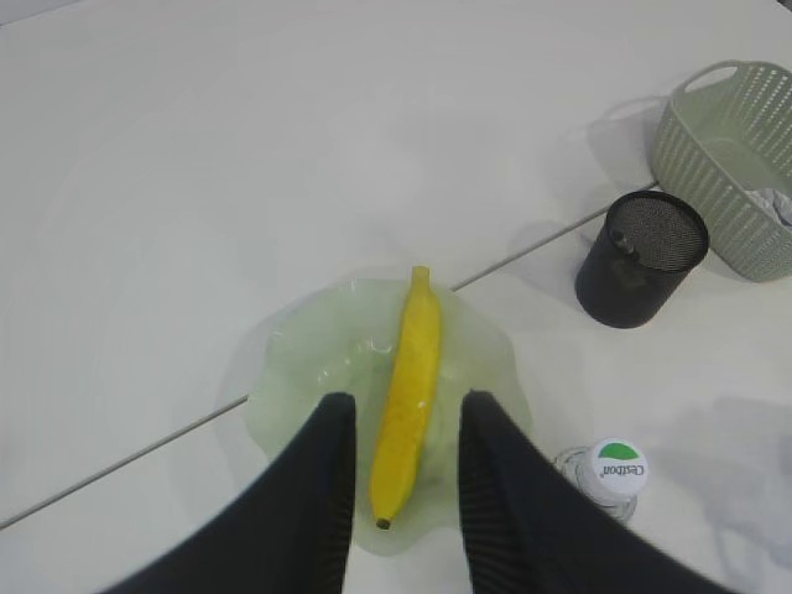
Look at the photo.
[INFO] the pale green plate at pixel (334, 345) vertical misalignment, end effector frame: Down by 17.7 cm
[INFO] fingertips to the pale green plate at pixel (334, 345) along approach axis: 37.5 cm
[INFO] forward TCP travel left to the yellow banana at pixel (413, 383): 33.4 cm
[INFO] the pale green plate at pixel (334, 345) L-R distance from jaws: Left by 5.9 cm
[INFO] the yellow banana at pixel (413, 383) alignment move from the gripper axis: Right by 1.0 cm, down by 18.9 cm
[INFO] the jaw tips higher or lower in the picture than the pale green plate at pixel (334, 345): Lower
